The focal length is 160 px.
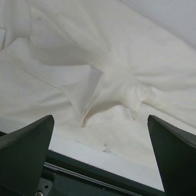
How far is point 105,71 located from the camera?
10.54 inches

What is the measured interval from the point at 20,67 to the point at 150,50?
0.689ft

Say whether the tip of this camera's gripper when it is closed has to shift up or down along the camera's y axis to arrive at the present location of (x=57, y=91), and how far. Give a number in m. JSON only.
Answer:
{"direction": "up", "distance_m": 0.031}

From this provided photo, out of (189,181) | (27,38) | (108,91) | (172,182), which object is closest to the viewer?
(189,181)

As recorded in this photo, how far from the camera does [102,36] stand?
0.254 meters

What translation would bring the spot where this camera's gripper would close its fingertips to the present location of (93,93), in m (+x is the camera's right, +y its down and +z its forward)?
(-0.007, -0.028, 0.123)

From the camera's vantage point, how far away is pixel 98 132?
29.0 cm

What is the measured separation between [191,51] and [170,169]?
0.247m

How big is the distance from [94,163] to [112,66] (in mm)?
184

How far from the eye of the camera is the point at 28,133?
102 mm

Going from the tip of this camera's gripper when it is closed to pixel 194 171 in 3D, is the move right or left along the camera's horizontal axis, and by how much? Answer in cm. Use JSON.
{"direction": "right", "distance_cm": 4.7}

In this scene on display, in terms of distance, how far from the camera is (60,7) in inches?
9.33

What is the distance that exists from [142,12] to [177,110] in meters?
0.184

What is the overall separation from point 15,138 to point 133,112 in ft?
0.743

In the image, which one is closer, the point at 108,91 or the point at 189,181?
the point at 189,181

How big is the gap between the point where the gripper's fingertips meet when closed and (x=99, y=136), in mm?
152

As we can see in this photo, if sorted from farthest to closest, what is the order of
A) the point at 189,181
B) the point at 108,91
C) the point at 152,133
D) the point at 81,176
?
the point at 81,176 > the point at 108,91 > the point at 152,133 > the point at 189,181

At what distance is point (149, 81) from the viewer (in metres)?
0.281

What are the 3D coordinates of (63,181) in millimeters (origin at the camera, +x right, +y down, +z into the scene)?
(-68, 161, 303)

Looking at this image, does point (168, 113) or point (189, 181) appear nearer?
point (189, 181)

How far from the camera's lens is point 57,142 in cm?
28.6

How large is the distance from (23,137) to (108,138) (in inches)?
8.53

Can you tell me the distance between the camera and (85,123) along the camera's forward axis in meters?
0.283

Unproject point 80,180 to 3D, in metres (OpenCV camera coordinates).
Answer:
(-0.035, 0.162, 0.310)

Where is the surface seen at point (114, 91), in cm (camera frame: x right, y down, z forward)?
(2.8, -1.0, 27.7)

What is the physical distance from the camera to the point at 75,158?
0.298m

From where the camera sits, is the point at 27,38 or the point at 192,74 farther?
the point at 192,74
